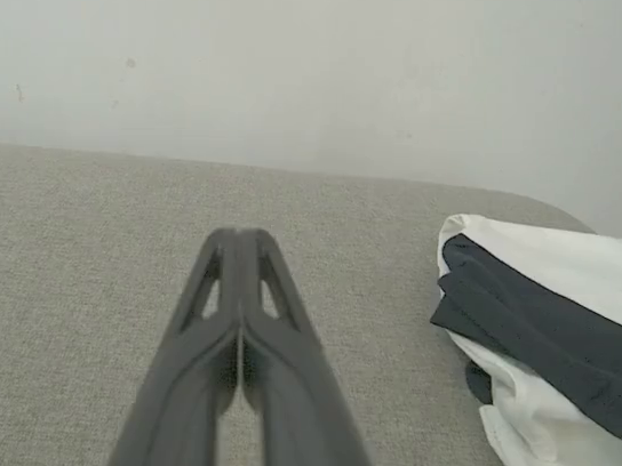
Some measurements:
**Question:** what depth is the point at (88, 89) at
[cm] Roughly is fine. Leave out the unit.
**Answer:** 58

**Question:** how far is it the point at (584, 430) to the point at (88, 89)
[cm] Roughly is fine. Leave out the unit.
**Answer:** 54

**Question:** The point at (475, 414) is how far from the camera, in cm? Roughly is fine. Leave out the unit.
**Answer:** 29

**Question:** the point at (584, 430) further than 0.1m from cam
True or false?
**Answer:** True.

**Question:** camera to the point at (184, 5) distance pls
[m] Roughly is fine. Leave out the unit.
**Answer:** 0.54

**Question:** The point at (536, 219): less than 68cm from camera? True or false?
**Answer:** True.

